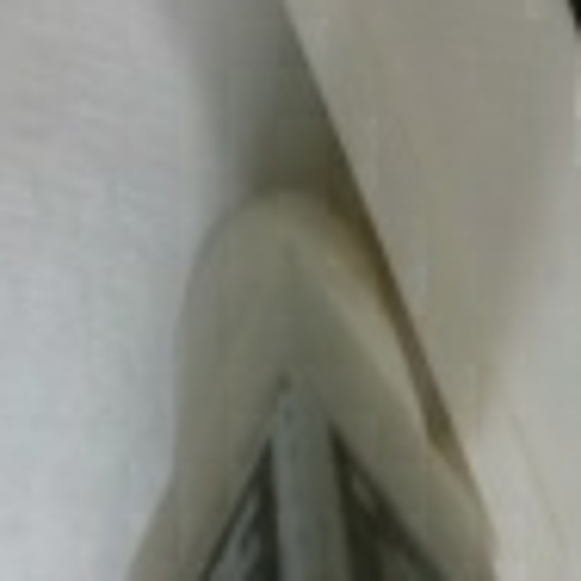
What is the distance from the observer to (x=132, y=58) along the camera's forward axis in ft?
0.449

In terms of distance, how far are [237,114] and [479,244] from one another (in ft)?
0.127

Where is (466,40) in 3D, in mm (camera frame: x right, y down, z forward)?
(20, -16, 113)

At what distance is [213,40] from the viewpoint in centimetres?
13.7

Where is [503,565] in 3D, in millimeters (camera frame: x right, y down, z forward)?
(28, 20, 126)

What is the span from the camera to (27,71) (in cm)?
13.6

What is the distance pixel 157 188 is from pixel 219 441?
4.6cm

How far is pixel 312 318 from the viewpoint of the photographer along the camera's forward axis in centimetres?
10.5

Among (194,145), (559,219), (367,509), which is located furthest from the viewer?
(194,145)

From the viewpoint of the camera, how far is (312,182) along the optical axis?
0.142 meters

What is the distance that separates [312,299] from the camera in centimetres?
11.0

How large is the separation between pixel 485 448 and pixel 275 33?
44mm

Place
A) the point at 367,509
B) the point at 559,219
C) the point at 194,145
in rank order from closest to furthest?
the point at 367,509 < the point at 559,219 < the point at 194,145

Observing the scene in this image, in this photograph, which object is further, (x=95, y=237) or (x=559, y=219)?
(x=95, y=237)

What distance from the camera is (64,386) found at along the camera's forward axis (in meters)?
0.144

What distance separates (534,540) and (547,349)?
15mm

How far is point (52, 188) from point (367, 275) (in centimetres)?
4.5

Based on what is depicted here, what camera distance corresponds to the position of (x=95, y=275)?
0.465ft

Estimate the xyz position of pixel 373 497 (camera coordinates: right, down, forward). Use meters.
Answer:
(0.008, 0.011, 0.090)

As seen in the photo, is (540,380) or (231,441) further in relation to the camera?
(540,380)

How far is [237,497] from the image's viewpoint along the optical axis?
93mm

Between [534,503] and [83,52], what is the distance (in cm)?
7.0

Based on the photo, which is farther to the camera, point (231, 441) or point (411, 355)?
point (411, 355)
